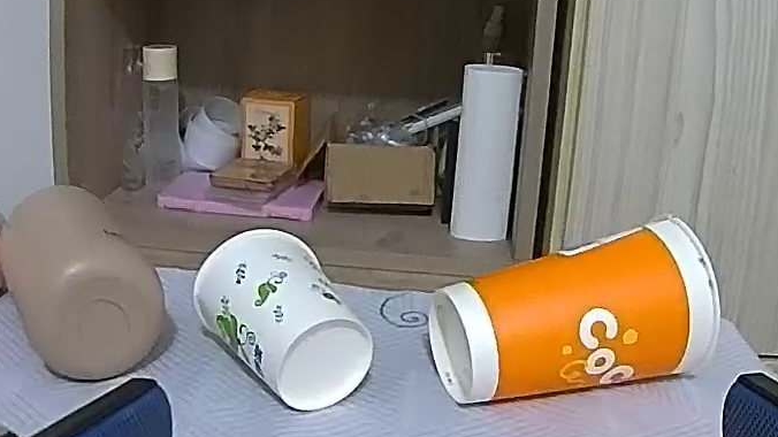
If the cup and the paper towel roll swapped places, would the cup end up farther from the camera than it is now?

yes

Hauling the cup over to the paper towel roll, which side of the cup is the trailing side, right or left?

right

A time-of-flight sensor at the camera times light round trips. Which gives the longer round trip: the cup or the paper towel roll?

the paper towel roll

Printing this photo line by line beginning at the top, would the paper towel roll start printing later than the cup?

no

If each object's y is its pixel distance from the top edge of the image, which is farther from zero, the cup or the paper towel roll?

the cup

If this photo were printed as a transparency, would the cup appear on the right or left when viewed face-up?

right

